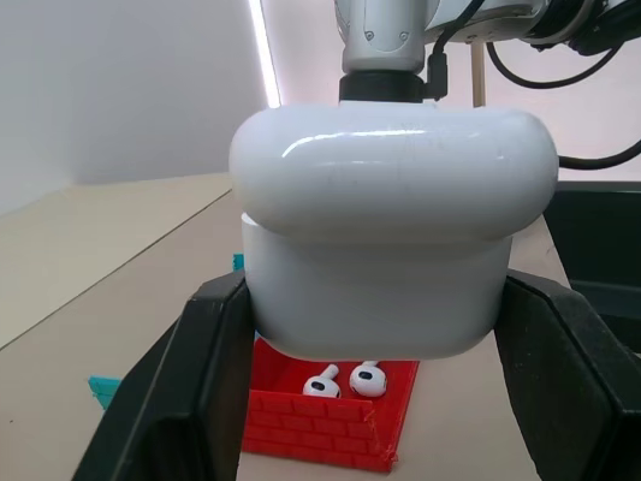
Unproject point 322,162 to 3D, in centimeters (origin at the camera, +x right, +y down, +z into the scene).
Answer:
(0.0, -1.1, 6.8)

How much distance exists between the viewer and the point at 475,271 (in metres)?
0.083

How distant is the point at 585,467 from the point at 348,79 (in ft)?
0.736

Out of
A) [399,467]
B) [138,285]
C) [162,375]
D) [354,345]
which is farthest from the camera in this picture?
[138,285]

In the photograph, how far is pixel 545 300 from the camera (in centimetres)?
7.7

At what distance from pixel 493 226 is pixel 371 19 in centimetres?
19.2

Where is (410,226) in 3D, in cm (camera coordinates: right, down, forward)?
(1.4, -0.2, 7.2)

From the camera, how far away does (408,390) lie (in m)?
0.211

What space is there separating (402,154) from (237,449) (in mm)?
53

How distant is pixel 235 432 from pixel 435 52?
0.231 m

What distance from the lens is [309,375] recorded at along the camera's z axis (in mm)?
245

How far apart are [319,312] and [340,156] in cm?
3.2

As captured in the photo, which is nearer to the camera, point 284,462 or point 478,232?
point 478,232

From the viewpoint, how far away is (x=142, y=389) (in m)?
0.063

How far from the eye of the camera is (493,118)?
0.070 meters

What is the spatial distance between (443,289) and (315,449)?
12.9 cm

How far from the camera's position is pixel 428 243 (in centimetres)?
8.0

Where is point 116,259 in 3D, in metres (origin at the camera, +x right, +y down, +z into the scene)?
(-0.200, 0.019, 0.465)

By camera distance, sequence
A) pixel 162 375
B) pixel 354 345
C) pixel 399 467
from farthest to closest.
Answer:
pixel 399 467, pixel 354 345, pixel 162 375

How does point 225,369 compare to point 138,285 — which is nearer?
point 225,369

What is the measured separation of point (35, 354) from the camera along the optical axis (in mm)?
316

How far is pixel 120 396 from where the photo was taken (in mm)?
63
